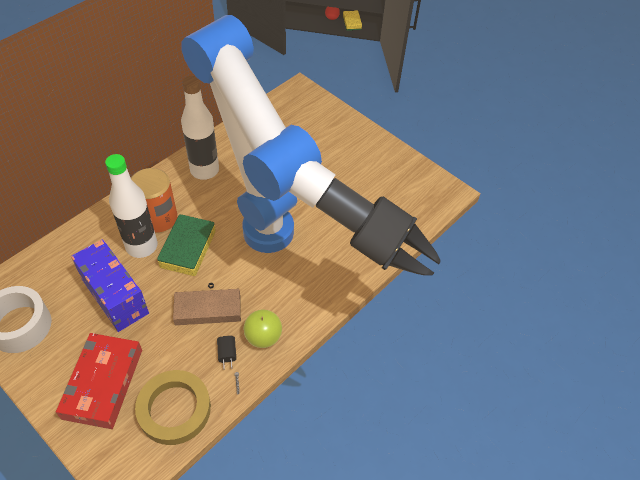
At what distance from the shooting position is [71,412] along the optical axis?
100.1cm

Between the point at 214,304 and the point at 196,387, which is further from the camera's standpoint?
the point at 214,304

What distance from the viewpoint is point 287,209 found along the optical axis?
1178 mm

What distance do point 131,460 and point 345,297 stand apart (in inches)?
17.64

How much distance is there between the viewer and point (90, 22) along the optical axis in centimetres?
142.3

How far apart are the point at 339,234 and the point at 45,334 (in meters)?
0.56

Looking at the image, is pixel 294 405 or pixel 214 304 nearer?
pixel 214 304

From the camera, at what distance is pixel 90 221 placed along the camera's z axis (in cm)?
126.0

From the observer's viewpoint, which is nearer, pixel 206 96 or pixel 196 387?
pixel 196 387

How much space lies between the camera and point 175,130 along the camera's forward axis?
1842mm

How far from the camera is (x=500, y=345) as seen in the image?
206.6cm

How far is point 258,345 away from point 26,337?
38.1 centimetres

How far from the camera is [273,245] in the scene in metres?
1.21

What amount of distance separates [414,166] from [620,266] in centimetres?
125.1

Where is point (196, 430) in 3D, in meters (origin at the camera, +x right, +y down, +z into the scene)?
(-0.192, 0.295, 1.009)

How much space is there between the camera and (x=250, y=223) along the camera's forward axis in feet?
3.90

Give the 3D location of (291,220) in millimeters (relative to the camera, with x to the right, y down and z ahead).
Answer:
(-54, -37, 1236)

